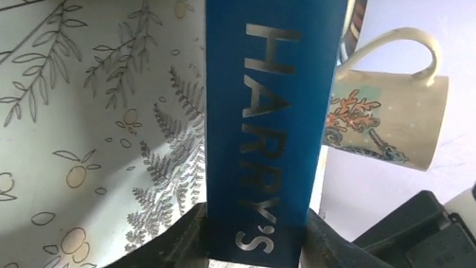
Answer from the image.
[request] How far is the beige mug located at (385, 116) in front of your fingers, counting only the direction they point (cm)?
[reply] To be level with the beige mug located at (385, 116), the gripper must still advance 16.7cm.
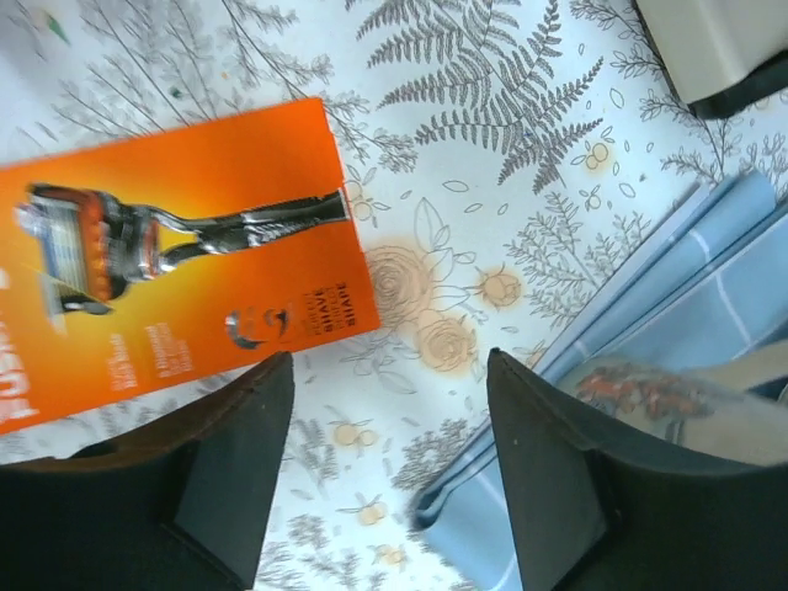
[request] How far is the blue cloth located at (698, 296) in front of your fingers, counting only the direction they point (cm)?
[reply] To be level with the blue cloth located at (698, 296), the gripper must still advance 8.6cm.
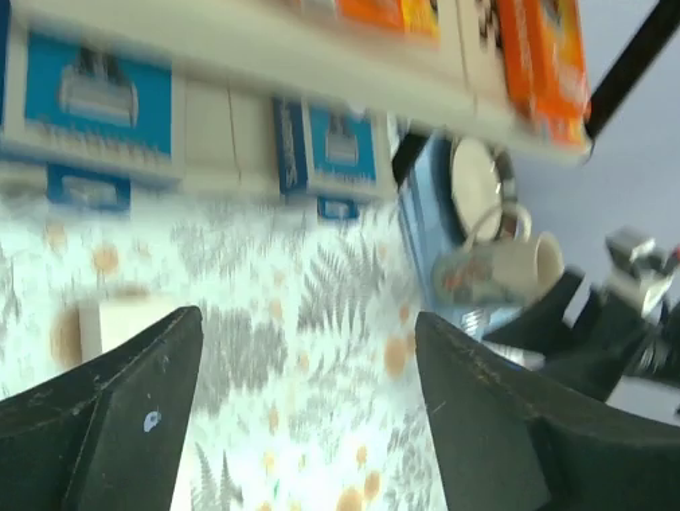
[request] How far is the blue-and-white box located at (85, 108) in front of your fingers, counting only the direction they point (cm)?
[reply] To be level with the blue-and-white box located at (85, 108), the gripper must still advance 17.5cm.
